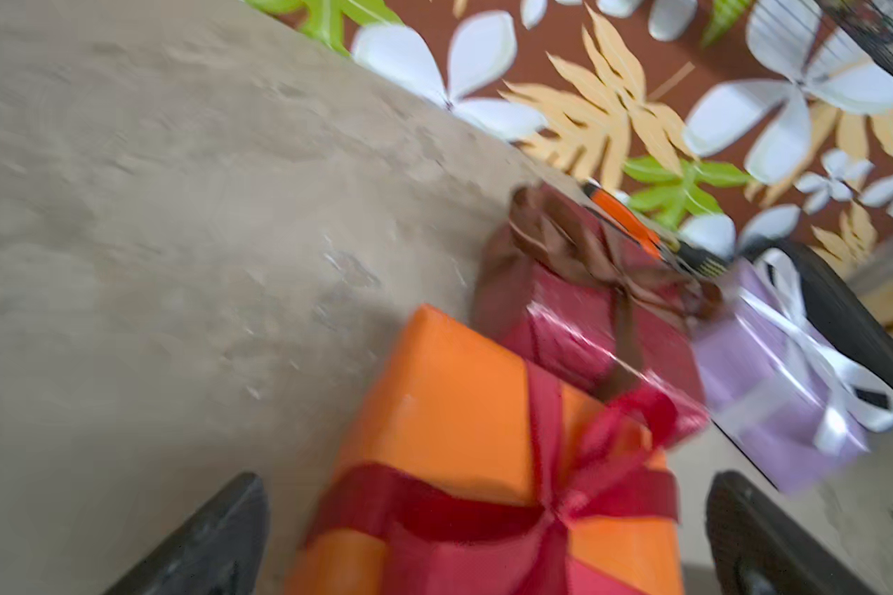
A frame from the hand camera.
<question>Which has fewer pixel columns between it and the image's right edge: the tied white bow at (860, 399) or the red ribbon at (486, 589)?</question>
<answer>the tied white bow</answer>
<question>If this image were rotated a full 360 degrees, on which side of the red ribbon at (486, 589) would the tied white bow at (860, 399) be, right or left?</question>
<answer>right</answer>
<question>Suppose a depth sensor read the tied white bow at (860, 399) as exactly as far away as the red ribbon at (486, 589), and the reading for the red ribbon at (486, 589) was accurate. Was the reading for the tied white bow at (860, 399) too low or too high?</question>
<answer>too low</answer>
<question>Applying a synthetic depth-of-field filter focused right near the lens, which would lose more detail, the tied white bow at (860, 399) or the red ribbon at (486, 589)?</question>
<answer>the tied white bow</answer>
